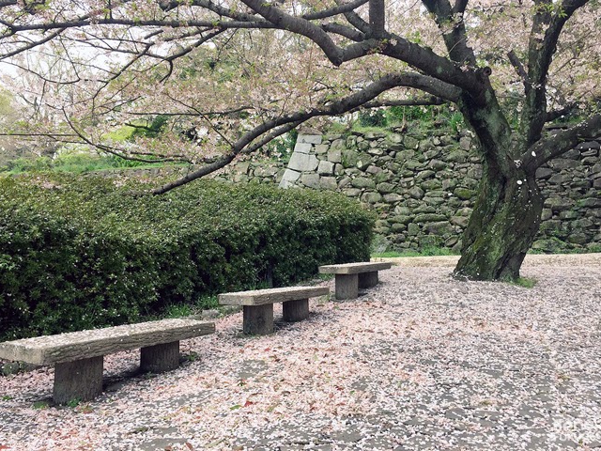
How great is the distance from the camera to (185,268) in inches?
222

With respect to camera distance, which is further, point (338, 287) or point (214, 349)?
point (338, 287)

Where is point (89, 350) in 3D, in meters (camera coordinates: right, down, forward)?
(-1.25, 0.75, 3.22)

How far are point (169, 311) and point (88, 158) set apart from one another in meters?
16.4

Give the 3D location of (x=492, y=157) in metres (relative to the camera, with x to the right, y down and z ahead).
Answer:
(2.45, -0.87, 6.89)

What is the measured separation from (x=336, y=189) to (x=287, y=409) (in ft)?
34.2

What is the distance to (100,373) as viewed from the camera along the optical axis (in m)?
3.40

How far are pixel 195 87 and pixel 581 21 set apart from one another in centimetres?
633

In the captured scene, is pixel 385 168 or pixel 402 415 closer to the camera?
pixel 402 415

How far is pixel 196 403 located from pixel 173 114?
3392 mm

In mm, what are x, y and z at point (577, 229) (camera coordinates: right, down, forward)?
(6038, 92, 11718)

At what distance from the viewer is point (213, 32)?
4.97 metres

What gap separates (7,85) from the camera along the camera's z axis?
5.63 metres

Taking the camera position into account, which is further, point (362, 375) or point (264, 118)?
point (264, 118)

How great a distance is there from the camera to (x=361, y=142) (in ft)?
43.3

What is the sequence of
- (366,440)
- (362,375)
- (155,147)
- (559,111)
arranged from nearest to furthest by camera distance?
(366,440), (362,375), (155,147), (559,111)

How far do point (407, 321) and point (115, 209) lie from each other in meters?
4.57

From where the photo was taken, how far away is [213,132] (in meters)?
6.15

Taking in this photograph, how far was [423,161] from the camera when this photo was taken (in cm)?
1266

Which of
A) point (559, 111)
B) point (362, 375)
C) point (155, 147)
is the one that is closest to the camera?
point (362, 375)

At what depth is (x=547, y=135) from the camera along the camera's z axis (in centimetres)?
1195

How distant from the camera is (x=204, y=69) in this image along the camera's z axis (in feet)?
37.0

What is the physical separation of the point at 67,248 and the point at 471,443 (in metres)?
3.29
